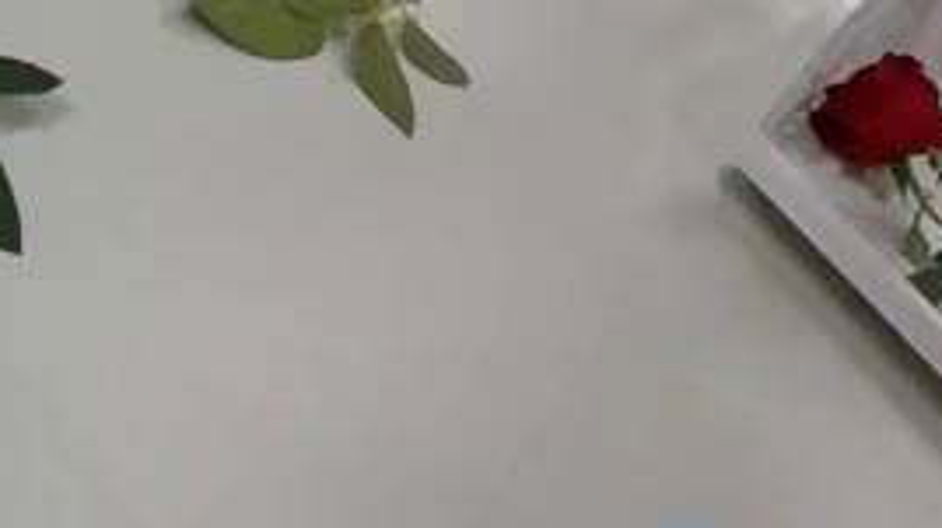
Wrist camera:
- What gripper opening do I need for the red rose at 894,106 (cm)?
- 7.4 centimeters.
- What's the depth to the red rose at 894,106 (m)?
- 0.842 meters.
